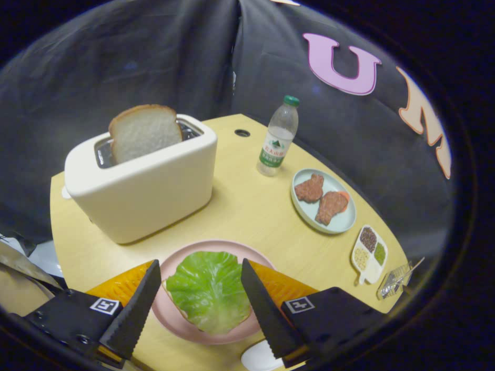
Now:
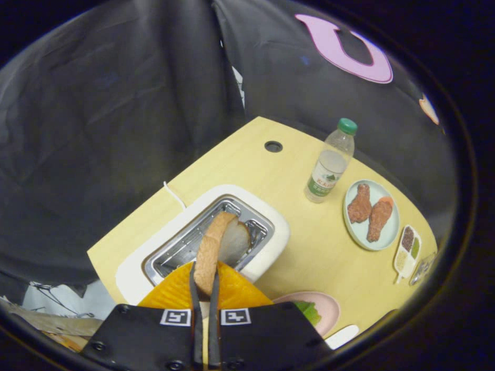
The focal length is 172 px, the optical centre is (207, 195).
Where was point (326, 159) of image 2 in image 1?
[273, 128]
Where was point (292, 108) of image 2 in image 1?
[271, 110]
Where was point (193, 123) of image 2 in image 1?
[184, 107]
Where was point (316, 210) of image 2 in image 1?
[263, 180]
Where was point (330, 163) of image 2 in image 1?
[277, 131]
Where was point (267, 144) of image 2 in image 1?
[237, 131]
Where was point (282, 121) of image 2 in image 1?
[257, 120]
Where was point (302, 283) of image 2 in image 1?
[234, 237]
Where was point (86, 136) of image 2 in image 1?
[96, 91]
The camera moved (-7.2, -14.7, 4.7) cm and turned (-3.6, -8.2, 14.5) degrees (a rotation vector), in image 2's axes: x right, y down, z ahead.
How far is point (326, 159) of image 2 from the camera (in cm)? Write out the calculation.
Match in image 1: (273, 128)
Lens distortion: too large to triangulate
Depth by eye ≈ 24.3 cm
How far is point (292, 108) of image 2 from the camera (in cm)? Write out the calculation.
Match in image 1: (271, 110)
Lens distortion: too large to triangulate
Depth by eye ≈ 48.3 cm
